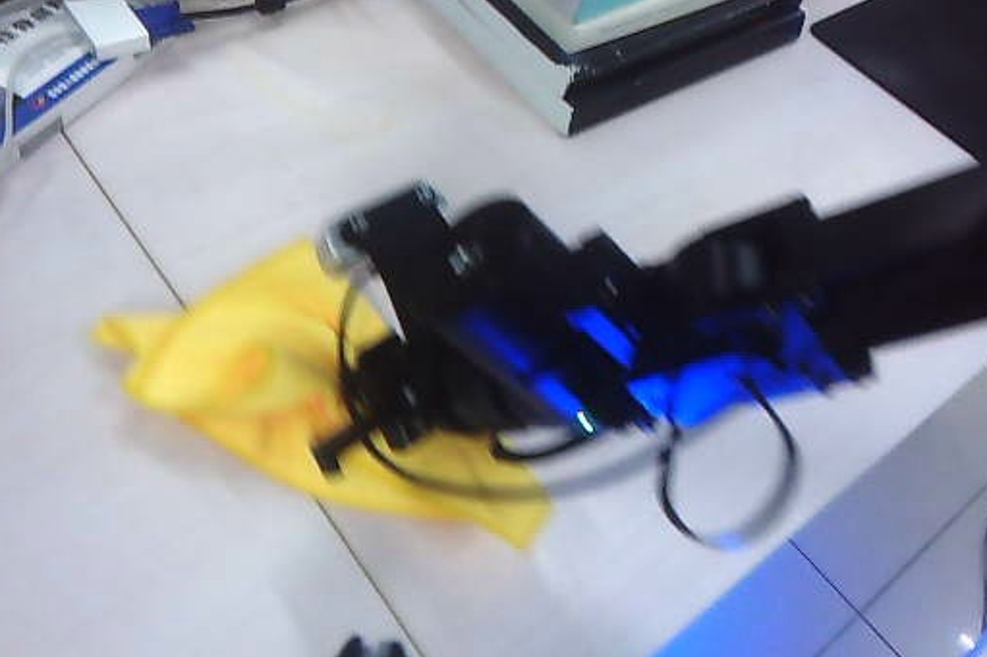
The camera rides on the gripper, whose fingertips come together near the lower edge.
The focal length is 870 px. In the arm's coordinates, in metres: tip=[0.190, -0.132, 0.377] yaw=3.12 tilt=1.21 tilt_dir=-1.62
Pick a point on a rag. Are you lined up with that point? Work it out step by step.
Rag: at (230, 358)
Where the gripper would land if lowered vertically: below the picture
Offset right in the picture ~ -0.090 m
Offset up in the picture ~ 0.252 m
Picture right, in the arm's axes = (cos(yaw), sin(yaw)) = (cos(3.12), sin(3.12)) = (-1.000, 0.022)
Picture up, in the arm's axes = (-sin(yaw), cos(yaw)) = (-0.022, -1.000)
Move = offset right * picture right + offset up * picture up = -0.090 * (-1.000, 0.022) + 0.252 * (-0.022, -1.000) = (0.084, -0.254) m
Goal = tip + move = (0.190, -0.132) + (0.084, -0.254) = (0.274, -0.386) m
Length of the move = sqrt(0.084**2 + (-0.254)**2) = 0.268 m
Lined up (within 0.02 m)? 0.268 >= 0.02, so no
